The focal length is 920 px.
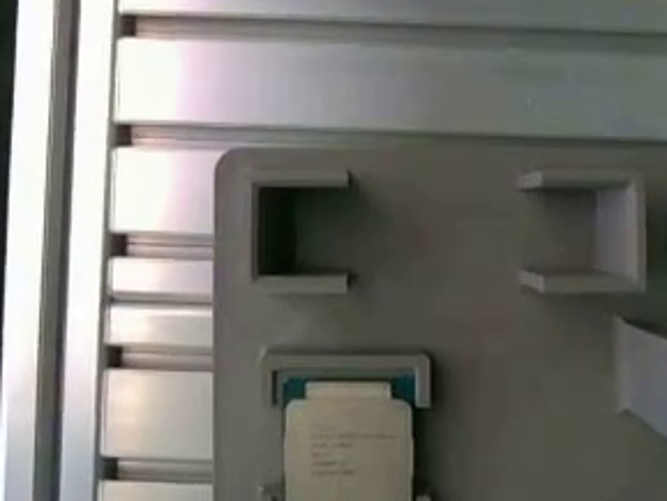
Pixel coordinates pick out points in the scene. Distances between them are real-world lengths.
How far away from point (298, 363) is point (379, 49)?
0.376 feet

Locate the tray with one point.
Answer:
[58,294]

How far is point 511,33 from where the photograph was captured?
1.070 ft

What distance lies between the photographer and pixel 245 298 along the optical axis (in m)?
0.325

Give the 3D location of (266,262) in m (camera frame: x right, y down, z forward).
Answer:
(-0.021, 0.003, 0.299)

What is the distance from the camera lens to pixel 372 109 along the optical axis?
1.071ft

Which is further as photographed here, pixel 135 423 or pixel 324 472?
pixel 135 423

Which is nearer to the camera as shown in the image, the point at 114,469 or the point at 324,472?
the point at 324,472

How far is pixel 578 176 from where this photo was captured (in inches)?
11.09

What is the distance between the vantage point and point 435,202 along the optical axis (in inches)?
12.67

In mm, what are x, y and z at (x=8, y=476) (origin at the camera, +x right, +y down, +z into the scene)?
(-116, 80, 337)

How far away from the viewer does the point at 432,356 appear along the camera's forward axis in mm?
325

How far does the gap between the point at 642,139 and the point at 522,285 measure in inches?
2.71

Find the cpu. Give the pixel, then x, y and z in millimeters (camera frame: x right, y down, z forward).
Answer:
(349, 449), at (6, 65, 311)

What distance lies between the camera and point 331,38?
1.075ft

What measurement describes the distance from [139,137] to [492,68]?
0.132 metres

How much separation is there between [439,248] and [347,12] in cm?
9.1

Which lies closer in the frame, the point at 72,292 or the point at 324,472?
the point at 324,472

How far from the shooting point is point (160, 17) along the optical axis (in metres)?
0.331
